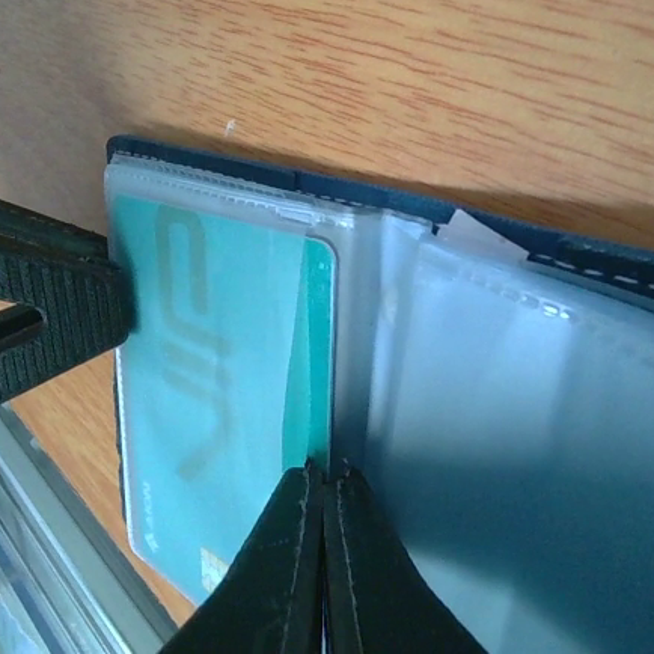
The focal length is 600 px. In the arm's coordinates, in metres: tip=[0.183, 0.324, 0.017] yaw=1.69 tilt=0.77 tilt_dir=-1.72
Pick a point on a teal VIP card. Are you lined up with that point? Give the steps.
Teal VIP card: pixel (225, 360)
Spot straight below the gripper: (336, 489)
Error right in the picture ≈ -0.027 m
Error up in the picture ≈ 0.014 m
Picture right, in the arm's axes = (cos(yaw), sin(yaw)) = (cos(1.69), sin(1.69)) = (-0.119, 0.993)
Picture up, in the arm's axes = (-sin(yaw), cos(yaw)) = (-0.993, -0.119)
Move = error right · picture right + error up · picture up = -0.027 · (-0.119, 0.993) + 0.014 · (-0.993, -0.119) = (-0.011, -0.028) m
New position = tip + move = (0.183, 0.324) + (-0.011, -0.028) = (0.172, 0.296) m
Length of the move = √((-0.011)² + (-0.028)²) = 0.030 m
Lined up (within 0.02 m)? 0.030 ≥ 0.02, so no
